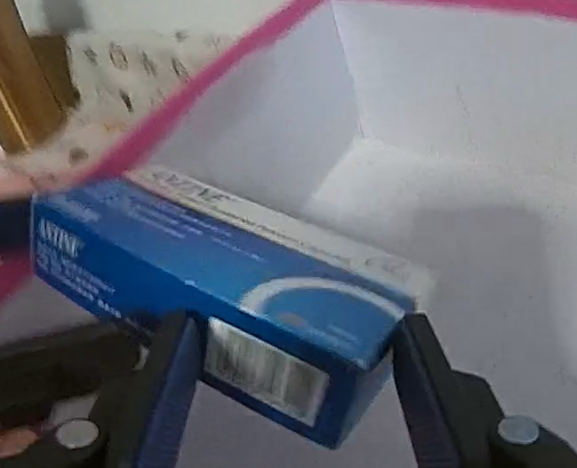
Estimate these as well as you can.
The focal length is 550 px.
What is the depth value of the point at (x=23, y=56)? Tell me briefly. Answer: 40.7cm from the camera.
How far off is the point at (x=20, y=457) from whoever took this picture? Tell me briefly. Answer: About 7.0cm.
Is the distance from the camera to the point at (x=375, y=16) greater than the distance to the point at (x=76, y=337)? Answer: yes
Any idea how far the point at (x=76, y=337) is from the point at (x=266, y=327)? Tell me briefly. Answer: I'd say 4.0cm.
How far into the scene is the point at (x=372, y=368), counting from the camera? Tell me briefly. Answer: It's 10.5cm away.
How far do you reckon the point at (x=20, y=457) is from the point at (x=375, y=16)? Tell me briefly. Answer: Just about 25.0cm.
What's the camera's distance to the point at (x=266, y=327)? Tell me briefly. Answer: About 11.1cm from the camera.
